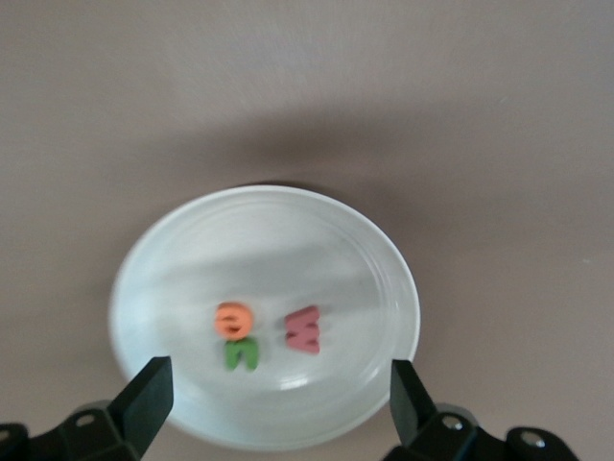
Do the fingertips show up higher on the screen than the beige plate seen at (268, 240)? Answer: no
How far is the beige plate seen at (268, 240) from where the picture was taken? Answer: 0.24 m
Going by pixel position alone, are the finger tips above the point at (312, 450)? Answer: yes
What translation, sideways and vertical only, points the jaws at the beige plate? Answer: left: 0.02 m, up: 0.04 m
